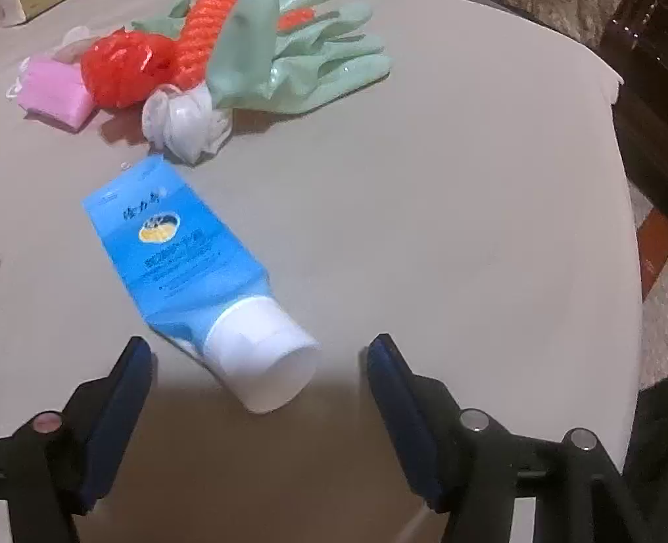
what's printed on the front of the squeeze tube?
it has dark lettering and a small round yellow and dark picture.

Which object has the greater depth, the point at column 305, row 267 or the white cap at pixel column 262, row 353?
the point at column 305, row 267

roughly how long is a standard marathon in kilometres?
about 42 km

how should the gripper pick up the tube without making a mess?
grip it gently by the hard cap so the soft body doesn't get squeezed.

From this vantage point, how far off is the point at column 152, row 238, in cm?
about 15.0 cm

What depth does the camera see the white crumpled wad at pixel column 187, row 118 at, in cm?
about 16.0 cm

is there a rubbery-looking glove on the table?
yes, there's a pale green one near the top.

